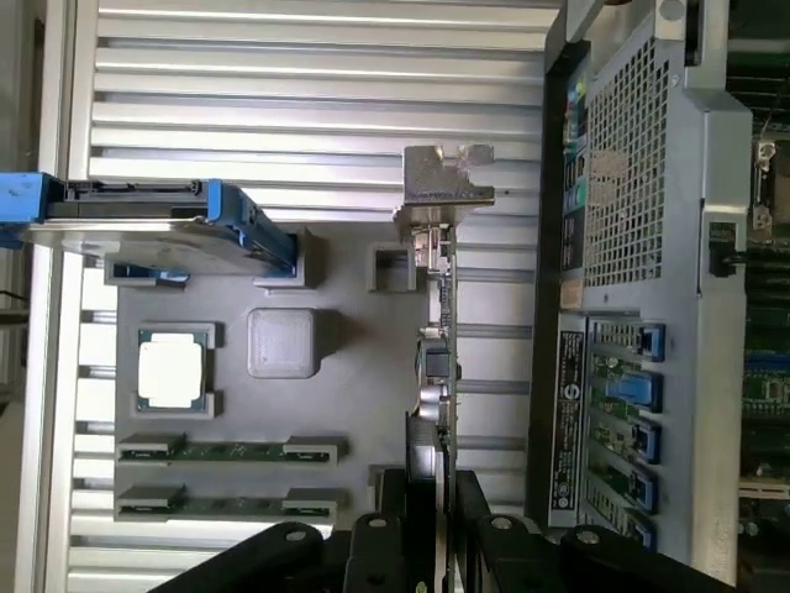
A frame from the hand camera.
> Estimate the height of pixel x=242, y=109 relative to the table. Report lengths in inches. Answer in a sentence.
It's 0.0 inches up.
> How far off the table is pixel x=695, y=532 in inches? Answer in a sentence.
Its height is 6.8 inches.
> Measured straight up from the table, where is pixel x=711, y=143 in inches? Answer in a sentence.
Its height is 6.8 inches.
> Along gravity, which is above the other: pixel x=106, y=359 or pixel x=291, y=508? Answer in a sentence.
Pixel x=291, y=508 is higher.
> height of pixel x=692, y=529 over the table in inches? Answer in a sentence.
It's 6.8 inches up.
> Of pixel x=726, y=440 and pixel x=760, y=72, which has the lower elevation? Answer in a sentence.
It's pixel x=760, y=72.
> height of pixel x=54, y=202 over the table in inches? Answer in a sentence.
Its height is 6.2 inches.
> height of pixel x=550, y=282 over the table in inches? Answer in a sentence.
It's 0.8 inches up.
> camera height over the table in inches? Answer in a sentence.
The camera is at 13.6 inches.
